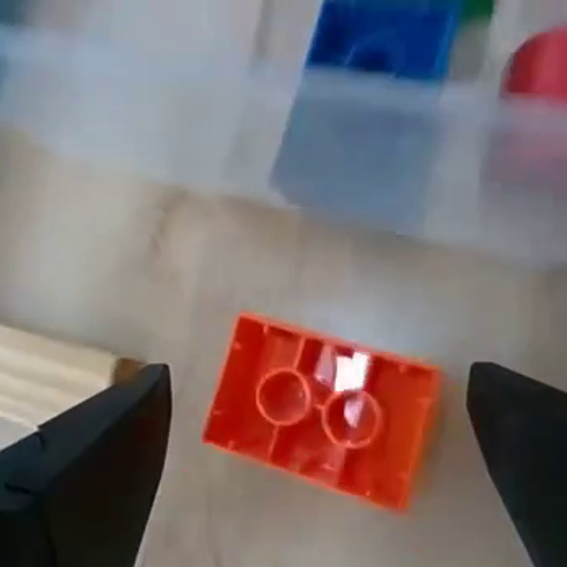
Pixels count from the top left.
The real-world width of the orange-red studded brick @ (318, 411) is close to 3.3 centimetres.
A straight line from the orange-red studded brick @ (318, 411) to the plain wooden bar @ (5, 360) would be 9.4 centimetres long.
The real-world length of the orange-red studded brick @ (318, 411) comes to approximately 4.9 centimetres.
